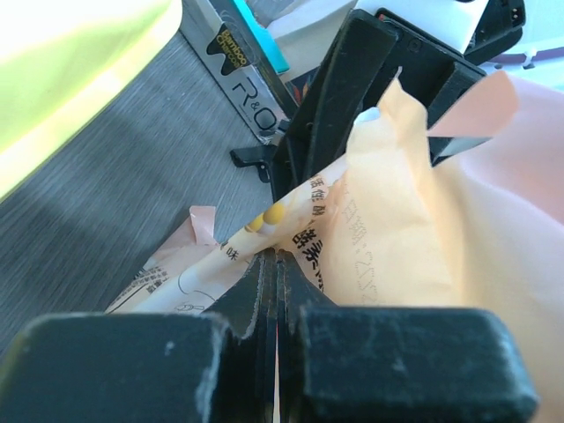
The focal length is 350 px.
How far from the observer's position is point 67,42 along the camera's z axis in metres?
0.12

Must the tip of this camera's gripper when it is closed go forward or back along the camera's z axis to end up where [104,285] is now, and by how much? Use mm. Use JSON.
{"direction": "forward", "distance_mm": 86}

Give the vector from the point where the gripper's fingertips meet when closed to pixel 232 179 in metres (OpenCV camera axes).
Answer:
(-0.050, -0.054, 0.216)

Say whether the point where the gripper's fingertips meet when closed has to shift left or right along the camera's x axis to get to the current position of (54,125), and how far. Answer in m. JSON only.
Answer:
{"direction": "left", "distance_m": 0.105}

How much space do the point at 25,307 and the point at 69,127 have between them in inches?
4.40

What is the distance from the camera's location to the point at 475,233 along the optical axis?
0.316 ft

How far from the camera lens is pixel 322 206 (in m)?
0.12

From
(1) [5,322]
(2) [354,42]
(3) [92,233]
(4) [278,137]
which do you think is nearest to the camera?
(2) [354,42]

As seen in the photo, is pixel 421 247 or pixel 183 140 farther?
pixel 183 140

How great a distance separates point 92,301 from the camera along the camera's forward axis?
22.7 cm

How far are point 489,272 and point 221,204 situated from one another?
0.913ft

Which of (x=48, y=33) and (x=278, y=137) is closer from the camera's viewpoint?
(x=48, y=33)

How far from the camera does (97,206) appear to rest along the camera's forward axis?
0.817 feet

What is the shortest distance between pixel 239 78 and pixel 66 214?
23.5cm

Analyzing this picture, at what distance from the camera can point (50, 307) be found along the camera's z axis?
208 millimetres

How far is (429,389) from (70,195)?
0.864 feet

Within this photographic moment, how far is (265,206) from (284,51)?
0.21 metres

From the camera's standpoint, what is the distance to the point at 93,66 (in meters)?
0.17

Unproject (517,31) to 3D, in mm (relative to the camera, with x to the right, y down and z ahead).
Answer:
(154, -120, 225)

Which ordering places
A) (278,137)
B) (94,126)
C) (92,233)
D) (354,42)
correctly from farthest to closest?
(278,137) > (94,126) > (92,233) > (354,42)

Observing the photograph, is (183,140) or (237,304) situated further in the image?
(183,140)

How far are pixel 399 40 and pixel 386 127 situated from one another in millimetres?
69

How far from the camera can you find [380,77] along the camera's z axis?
171 mm

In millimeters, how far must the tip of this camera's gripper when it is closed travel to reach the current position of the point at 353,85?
86

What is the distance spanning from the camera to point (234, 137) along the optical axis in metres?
0.39

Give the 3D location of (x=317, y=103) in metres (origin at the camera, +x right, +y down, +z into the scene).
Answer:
(0.018, -0.057, 0.180)

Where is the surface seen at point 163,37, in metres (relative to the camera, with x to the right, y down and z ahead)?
(-0.082, -0.121, 0.236)
